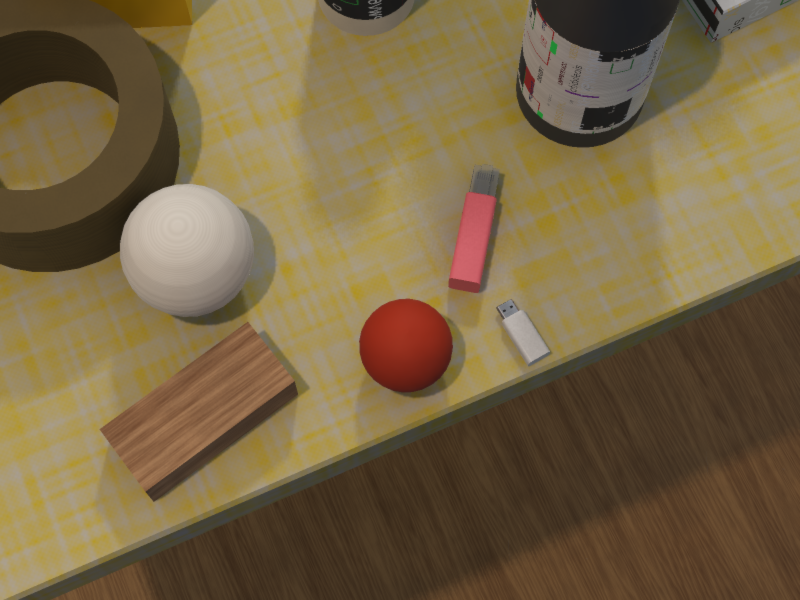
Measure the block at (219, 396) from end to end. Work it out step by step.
Actual size ~ 7.6 cm
Opposite edges: (127, 465), (274, 355)
Size in pixels = sqrt((274 - 127)**2 + (465 - 355)**2) = 184 px
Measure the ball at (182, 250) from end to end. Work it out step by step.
Actual size ~ 5.5 cm
Opposite edges: (120, 250), (253, 250)
Size in pixels = 253 - 120 = 133 px
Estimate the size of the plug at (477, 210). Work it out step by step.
Actual size ~ 5.9 cm
Opposite edges: (462, 290), (487, 165)
Size in pixels = sqrt((487 - 462)**2 + (290 - 165)**2) = 127 px
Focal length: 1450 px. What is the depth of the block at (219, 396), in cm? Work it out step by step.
Depth = focal length * actual size / size in pixels = 1450 * 7.6 / 184 = 59.9 cm
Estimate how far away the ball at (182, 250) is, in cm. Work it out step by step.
Depth = focal length * actual size / size in pixels = 1450 * 5.5 / 133 = 60.0 cm
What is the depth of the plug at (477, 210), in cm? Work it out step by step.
Depth = focal length * actual size / size in pixels = 1450 * 5.9 / 127 = 67.4 cm
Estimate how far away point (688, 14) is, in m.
0.692
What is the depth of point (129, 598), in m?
1.220
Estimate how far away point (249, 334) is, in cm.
61.7
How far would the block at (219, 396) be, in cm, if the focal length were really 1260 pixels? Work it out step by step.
Depth = focal length * actual size / size in pixels = 1260 * 7.6 / 184 = 52.0 cm
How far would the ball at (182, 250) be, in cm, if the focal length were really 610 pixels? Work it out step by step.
Depth = focal length * actual size / size in pixels = 610 * 5.5 / 133 = 25.2 cm
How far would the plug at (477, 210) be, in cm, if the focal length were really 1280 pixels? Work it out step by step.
Depth = focal length * actual size / size in pixels = 1280 * 5.9 / 127 = 59.5 cm
